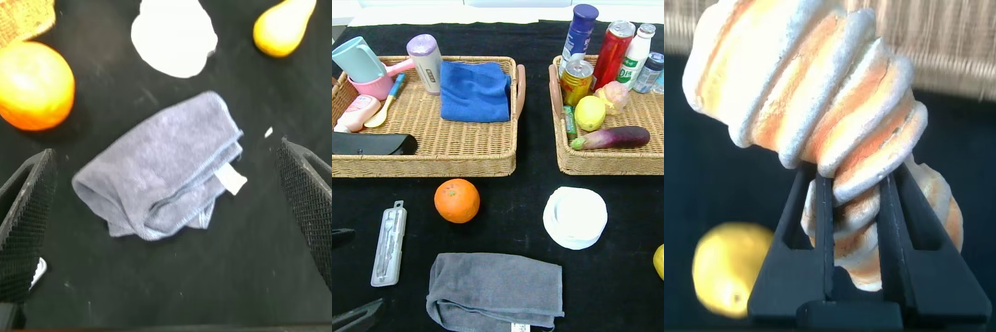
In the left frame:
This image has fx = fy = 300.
In this image, is the grey towel at (161, 171) narrower than 0.2 metres?
yes
Estimate the camera's range to the grey towel at (161, 171).
I'd say 0.287 metres.
From where this photo was taken, how far away is the white roll at (173, 37)?
Depth: 0.357 metres.
